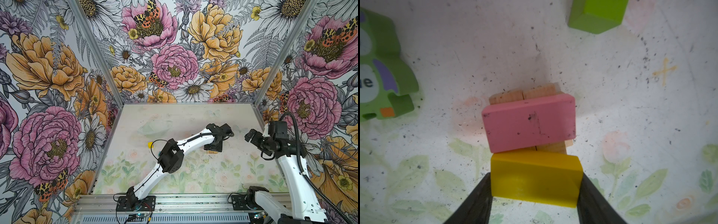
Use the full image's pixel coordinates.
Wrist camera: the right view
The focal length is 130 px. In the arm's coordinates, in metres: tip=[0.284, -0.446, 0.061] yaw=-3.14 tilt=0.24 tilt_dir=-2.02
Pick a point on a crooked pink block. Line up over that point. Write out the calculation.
Crooked pink block: at (528, 122)
Where the gripper would land: (533, 180)
Gap right in the picture ≈ -0.004 m
Gap up in the picture ≈ 0.044 m
Picture right, in the arm's axes = (cos(yaw), sin(yaw)) = (cos(-3.14), sin(-3.14)) = (-1.000, -0.002)
Picture up, in the arm's axes = (-sin(yaw), cos(yaw)) = (0.002, -1.000)
Move = gap right × picture right + gap up × picture up = -0.004 × (-1.000, -0.002) + 0.044 × (0.002, -1.000) = (0.004, -0.044) m
Goal = tip + move = (0.284, -0.446) + (0.004, -0.044) = (0.288, -0.490) m
Length of the move = √(0.004² + (-0.044)²) = 0.044 m
Already lined up (within 0.02 m)? 0.044 ≥ 0.02, so no
